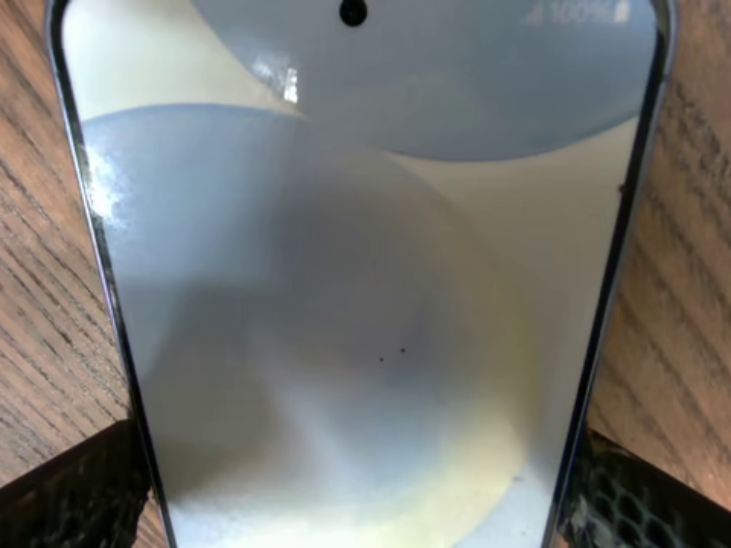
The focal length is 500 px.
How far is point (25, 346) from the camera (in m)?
0.090
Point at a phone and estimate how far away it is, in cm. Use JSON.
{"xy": [361, 159], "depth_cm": 6.6}
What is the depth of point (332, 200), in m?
0.068
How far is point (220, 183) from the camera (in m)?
0.068
